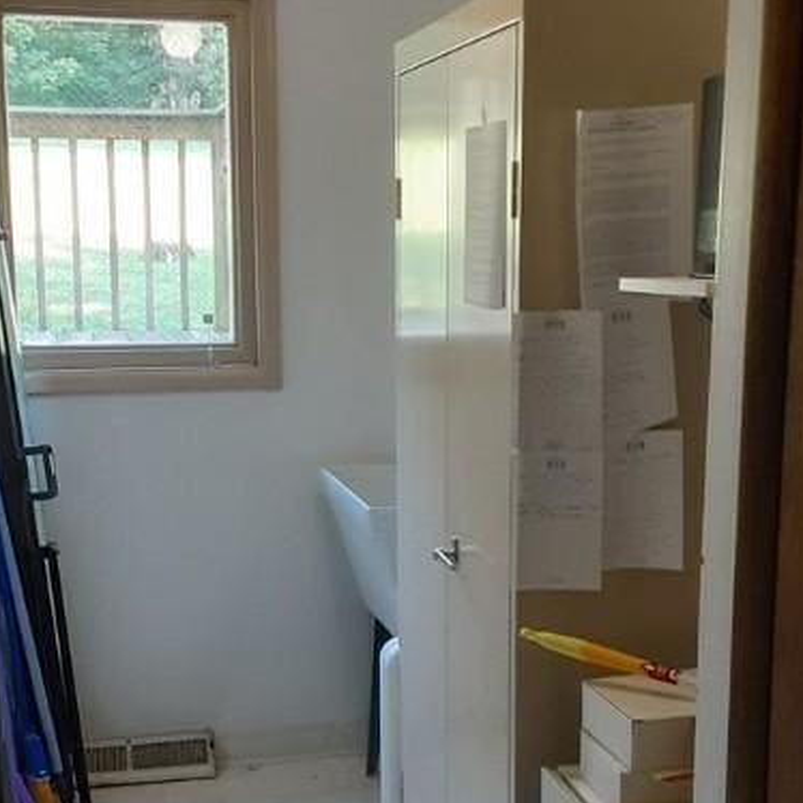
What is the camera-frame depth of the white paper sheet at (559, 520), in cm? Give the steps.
Edge pixels: (559, 451), (559, 592)
Real size parallel to the image plane ≈ 21.8 cm
Size in the image = 592 - 451 = 141 px
Focal length ≈ 1310 px
Distance from the camera = focal length × real size / size in the image = 1310 × 21.8 / 141 = 202.5 cm
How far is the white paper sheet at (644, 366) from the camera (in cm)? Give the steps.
Edge pixels: (634, 299), (641, 433)
Real size parallel to the image plane ≈ 20.4 cm
Size in the image = √((641 - 634)² + (433 - 299)²) = 134 px
Distance from the camera = focal length × real size / size in the image = 1310 × 20.4 / 134 = 199.4 cm
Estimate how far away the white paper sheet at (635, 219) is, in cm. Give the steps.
Edge pixels: (612, 108), (612, 302)
Real size parallel to the image plane ≈ 29.0 cm
Size in the image = 302 - 108 = 194 px
Distance from the camera = focal length × real size / size in the image = 1310 × 29.0 / 194 = 195.8 cm
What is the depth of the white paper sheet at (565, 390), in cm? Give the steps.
Edge pixels: (560, 311), (559, 450)
Real size parallel to the image plane ≈ 21.2 cm
Size in the image = √((560 - 559)² + (450 - 311)²) = 139 px
Distance from the camera = focal length × real size / size in the image = 1310 × 21.2 / 139 = 199.8 cm
